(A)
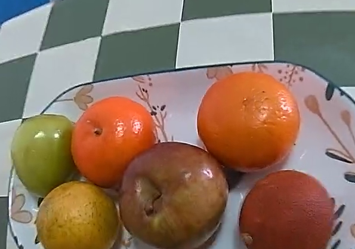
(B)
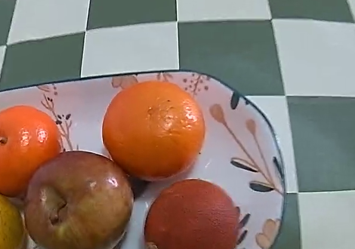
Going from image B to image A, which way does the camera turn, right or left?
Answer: Left.
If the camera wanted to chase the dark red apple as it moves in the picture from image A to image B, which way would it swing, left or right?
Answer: Left.
